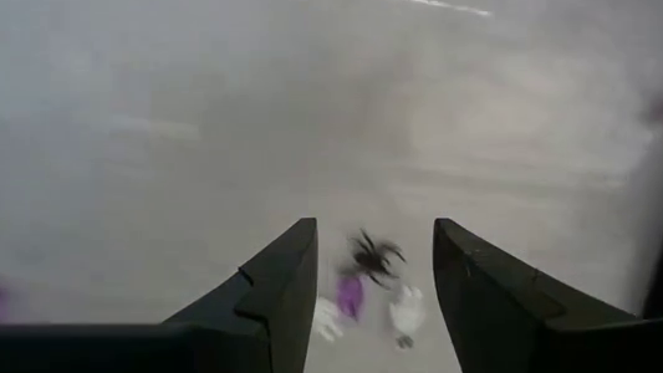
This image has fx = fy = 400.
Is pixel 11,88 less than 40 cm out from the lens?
Yes.
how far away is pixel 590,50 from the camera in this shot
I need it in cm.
About 18.9 cm.
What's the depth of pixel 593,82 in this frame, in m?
About 0.193 m.
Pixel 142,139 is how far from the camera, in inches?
About 7.2 in.
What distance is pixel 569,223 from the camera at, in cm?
About 21.4 cm.
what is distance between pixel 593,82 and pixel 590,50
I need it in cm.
About 1.6 cm.
